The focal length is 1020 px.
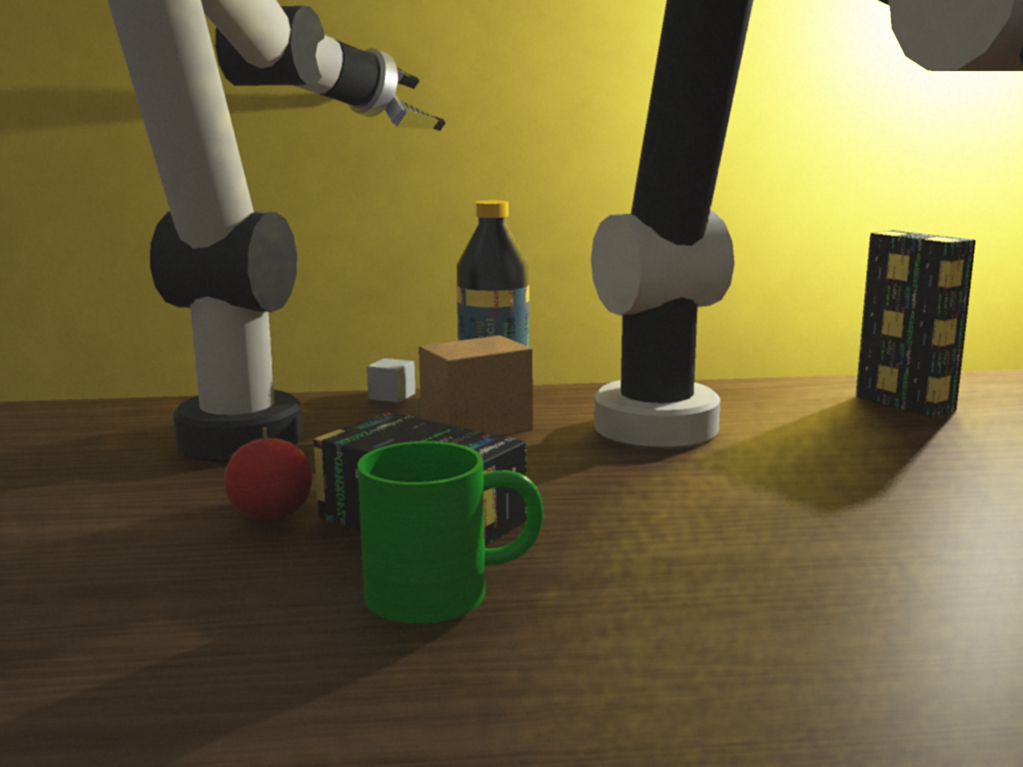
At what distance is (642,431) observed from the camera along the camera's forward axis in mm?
858

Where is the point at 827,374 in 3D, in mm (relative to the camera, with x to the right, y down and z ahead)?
(451, -14, 1463)

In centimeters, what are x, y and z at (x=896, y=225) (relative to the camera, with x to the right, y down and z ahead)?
(53.1, -21.8, 141.3)

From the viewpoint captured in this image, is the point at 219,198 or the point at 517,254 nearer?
the point at 219,198

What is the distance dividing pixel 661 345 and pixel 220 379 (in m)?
0.367

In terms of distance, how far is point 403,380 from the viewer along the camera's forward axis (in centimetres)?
100.2

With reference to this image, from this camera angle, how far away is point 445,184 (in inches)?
52.89

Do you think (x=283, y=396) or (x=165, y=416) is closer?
(x=283, y=396)

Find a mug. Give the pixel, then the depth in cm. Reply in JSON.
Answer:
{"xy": [432, 529], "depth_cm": 56.8}

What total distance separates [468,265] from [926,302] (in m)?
0.418

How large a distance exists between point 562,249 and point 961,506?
0.741 m

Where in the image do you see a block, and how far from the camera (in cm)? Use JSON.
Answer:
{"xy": [391, 380], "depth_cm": 99.5}

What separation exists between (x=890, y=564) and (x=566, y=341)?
0.802 meters

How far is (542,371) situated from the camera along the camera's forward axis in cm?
142.4

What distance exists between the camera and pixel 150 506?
0.751 metres

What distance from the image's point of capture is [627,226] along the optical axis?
827 millimetres

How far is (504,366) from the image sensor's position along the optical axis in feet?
2.904

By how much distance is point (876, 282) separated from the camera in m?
0.967

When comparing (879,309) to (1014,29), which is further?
(879,309)
